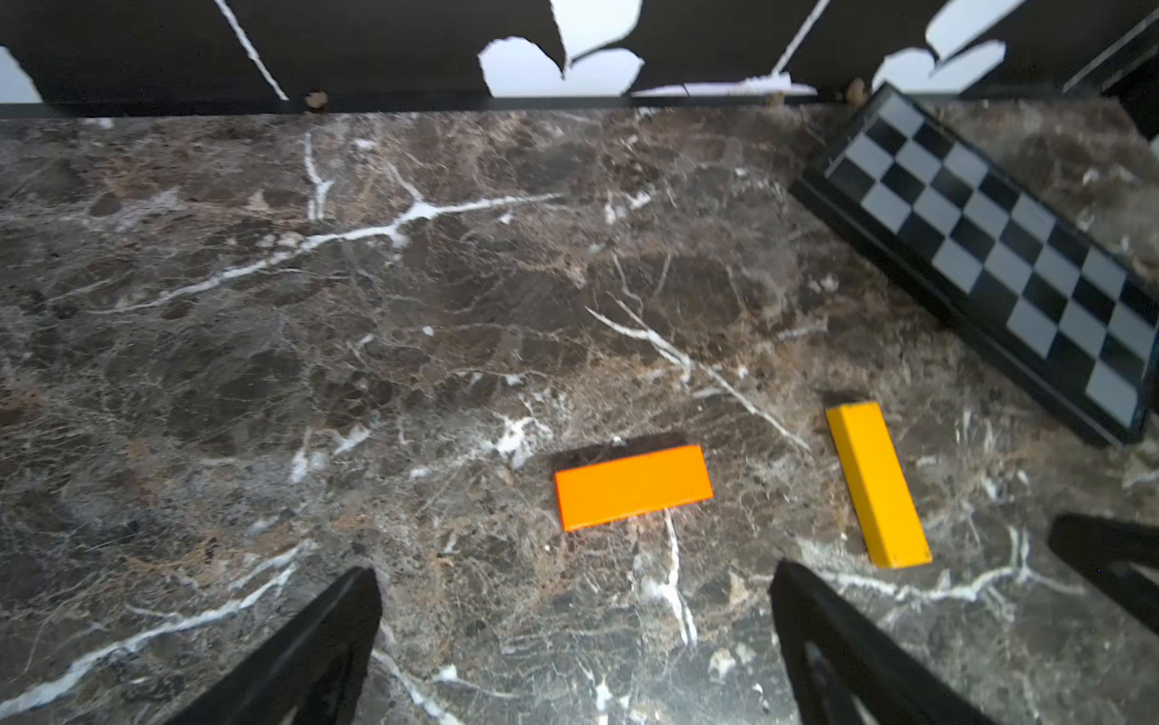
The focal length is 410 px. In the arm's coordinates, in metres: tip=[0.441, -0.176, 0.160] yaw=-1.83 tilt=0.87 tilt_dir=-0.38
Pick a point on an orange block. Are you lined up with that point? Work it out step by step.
Orange block: pixel (629, 487)
Spot straight below the gripper: (533, 553)
Gap right in the picture ≈ 0.053 m
Gap up in the picture ≈ 0.032 m
Picture right, in the arm's axes = (cos(yaw), sin(yaw)) = (cos(-1.83), sin(-1.83)) = (-0.256, -0.967)
Picture up, in the arm's axes = (-sin(yaw), cos(yaw)) = (0.967, -0.256)
Move = gap right · picture right + gap up · picture up = 0.053 · (-0.256, -0.967) + 0.032 · (0.967, -0.256) = (0.017, -0.059) m
Target = tip + move = (0.441, -0.176) + (0.017, -0.059) = (0.458, -0.235) m
Distance to move = √(0.017² + (-0.059)²) = 0.061 m
Lined up (within 0.02 m)? 0.061 ≥ 0.02, so no
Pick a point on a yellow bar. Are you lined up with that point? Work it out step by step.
Yellow bar: pixel (887, 515)
Spot straight below the gripper: (533, 553)
Gap right in the picture ≈ 0.212 m
Gap up in the picture ≈ 0.018 m
Picture right, in the arm's axes = (cos(yaw), sin(yaw)) = (cos(-1.83), sin(-1.83)) = (-0.256, -0.967)
Picture up, in the arm's axes = (-sin(yaw), cos(yaw)) = (0.967, -0.256)
Move = gap right · picture right + gap up · picture up = 0.212 · (-0.256, -0.967) + 0.018 · (0.967, -0.256) = (-0.037, -0.210) m
Target = tip + move = (0.441, -0.176) + (-0.037, -0.210) = (0.404, -0.386) m
Distance to move = √((-0.037)² + (-0.210)²) = 0.213 m
Lined up (within 0.02 m)? 0.213 ≥ 0.02, so no
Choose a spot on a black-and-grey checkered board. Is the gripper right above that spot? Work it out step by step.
Black-and-grey checkered board: pixel (1048, 288)
Spot straight below the gripper: (533, 553)
Gap right in the picture ≈ 0.379 m
Gap up in the picture ≈ 0.167 m
Picture right, in the arm's axes = (cos(yaw), sin(yaw)) = (cos(-1.83), sin(-1.83)) = (-0.256, -0.967)
Picture up, in the arm's axes = (-sin(yaw), cos(yaw)) = (0.967, -0.256)
Move = gap right · picture right + gap up · picture up = 0.379 · (-0.256, -0.967) + 0.167 · (0.967, -0.256) = (0.064, -0.409) m
Target = tip + move = (0.441, -0.176) + (0.064, -0.409) = (0.505, -0.585) m
Distance to move = √(0.064² + (-0.409)²) = 0.414 m
Lined up (within 0.02 m)? 0.414 ≥ 0.02, so no
